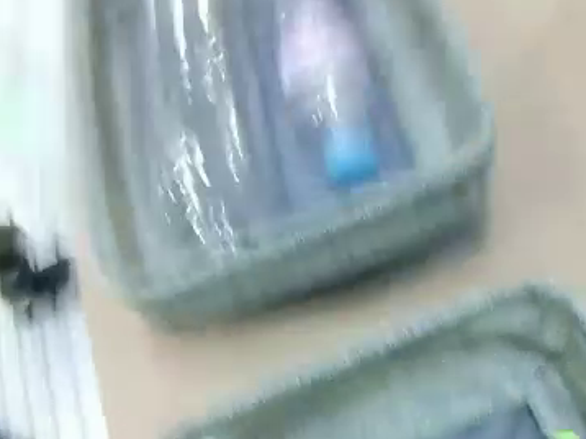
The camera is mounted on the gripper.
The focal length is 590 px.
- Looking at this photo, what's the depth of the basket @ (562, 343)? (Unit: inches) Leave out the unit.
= 10.9
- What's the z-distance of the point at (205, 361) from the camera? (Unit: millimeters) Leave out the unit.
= 355
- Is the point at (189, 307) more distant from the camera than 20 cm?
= yes
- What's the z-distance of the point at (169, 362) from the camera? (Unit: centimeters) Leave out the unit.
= 36.0
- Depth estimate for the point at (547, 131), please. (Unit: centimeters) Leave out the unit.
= 38.0
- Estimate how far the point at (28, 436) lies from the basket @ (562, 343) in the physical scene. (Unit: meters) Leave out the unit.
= 0.478
